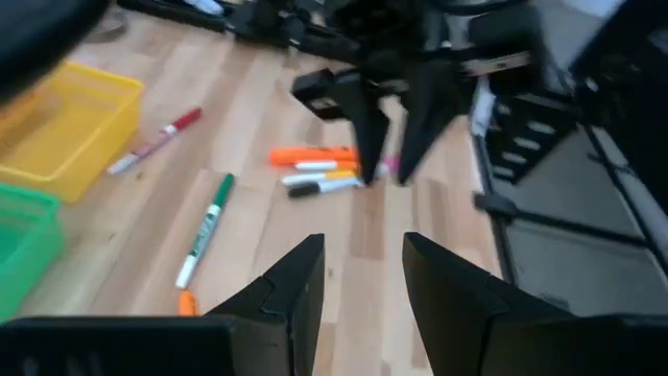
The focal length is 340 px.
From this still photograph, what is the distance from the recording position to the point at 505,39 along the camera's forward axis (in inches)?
7.48

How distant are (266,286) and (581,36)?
388.0 cm

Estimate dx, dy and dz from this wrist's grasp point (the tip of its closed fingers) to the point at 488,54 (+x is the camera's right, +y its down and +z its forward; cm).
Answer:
(8.3, -10.2, 9.5)

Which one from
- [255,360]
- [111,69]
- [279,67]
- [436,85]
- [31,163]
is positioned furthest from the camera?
[279,67]

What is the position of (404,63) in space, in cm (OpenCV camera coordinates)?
(4.6, -8.6, 22.8)

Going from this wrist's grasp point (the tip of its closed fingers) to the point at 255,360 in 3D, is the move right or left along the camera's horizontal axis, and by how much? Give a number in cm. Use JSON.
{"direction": "left", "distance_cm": 2.0}

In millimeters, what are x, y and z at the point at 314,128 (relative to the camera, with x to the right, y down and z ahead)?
(-30, -87, 473)

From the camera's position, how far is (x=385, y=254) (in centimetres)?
37.3

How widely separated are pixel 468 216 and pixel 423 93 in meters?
0.260

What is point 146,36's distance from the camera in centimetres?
52.6

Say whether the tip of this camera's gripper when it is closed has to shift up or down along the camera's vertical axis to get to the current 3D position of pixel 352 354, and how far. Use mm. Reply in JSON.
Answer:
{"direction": "down", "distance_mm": 127}

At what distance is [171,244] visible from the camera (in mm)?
329

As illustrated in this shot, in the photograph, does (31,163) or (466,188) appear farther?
(466,188)

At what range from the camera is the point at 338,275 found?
1.134 feet

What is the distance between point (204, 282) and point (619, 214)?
7.441 feet

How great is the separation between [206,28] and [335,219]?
0.418m

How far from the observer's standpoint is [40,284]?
28.4cm

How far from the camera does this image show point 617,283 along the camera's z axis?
1535 millimetres

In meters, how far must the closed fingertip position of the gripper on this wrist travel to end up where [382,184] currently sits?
0.331

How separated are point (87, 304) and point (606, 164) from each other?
2670mm

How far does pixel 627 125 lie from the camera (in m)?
2.124

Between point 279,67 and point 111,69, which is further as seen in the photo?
point 279,67

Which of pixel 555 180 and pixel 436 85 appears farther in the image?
pixel 555 180

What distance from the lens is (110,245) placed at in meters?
0.315

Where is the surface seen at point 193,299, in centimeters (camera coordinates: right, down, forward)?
(-12.5, 9.5, 29.6)

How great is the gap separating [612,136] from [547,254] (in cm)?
127.6

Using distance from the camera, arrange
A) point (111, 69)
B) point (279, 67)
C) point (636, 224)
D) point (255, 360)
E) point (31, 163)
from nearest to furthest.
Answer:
point (255, 360) < point (31, 163) < point (111, 69) < point (279, 67) < point (636, 224)
